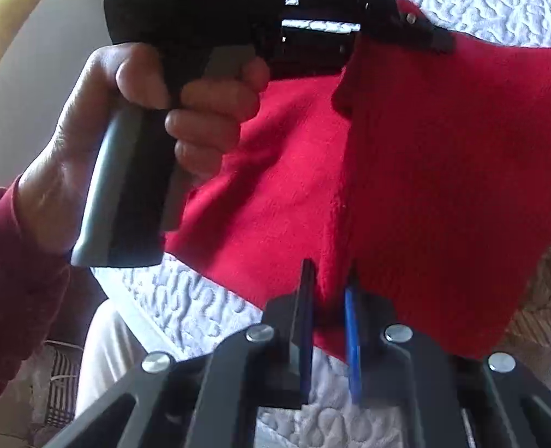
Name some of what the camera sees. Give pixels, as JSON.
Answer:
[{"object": "garment", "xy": [436, 180]}]

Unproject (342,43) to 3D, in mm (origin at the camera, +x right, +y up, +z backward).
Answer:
(38, 109, -180)

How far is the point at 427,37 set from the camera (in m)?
0.15

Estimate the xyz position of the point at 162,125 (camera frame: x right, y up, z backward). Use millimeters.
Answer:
(-49, 40, -132)

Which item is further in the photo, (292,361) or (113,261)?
(113,261)

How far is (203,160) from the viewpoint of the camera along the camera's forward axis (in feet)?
0.47

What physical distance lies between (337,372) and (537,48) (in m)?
0.30

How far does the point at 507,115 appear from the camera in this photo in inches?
6.60

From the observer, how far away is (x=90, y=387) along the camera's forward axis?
385 millimetres

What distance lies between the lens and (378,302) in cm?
9.8

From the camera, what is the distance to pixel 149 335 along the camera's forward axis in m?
0.36

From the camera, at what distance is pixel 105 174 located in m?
0.13

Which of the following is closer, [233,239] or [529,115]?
[529,115]

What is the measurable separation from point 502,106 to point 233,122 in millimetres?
168

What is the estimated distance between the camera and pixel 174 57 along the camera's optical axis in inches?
5.12

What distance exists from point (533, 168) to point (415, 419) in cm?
18.3

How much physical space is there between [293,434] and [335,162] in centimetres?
21.8

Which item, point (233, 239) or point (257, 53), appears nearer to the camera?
point (257, 53)
